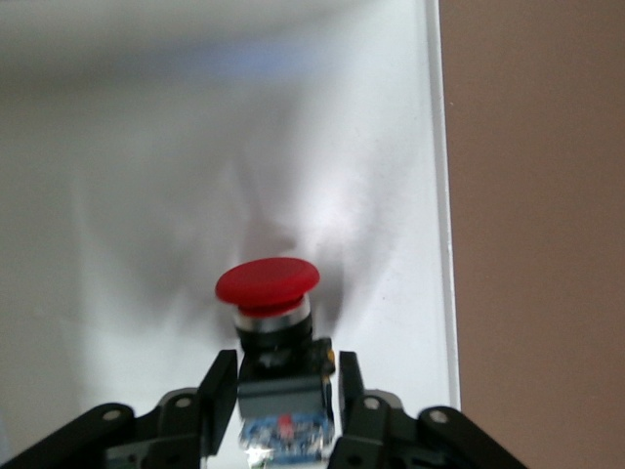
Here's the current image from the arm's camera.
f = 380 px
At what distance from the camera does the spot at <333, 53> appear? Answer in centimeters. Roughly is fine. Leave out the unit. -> 17
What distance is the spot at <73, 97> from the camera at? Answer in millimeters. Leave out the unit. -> 160
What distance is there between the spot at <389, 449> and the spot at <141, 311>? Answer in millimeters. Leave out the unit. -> 129
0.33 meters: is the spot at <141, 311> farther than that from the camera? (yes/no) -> no
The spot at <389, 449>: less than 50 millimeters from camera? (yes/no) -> no
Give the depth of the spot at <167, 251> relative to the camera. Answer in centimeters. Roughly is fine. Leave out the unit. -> 17
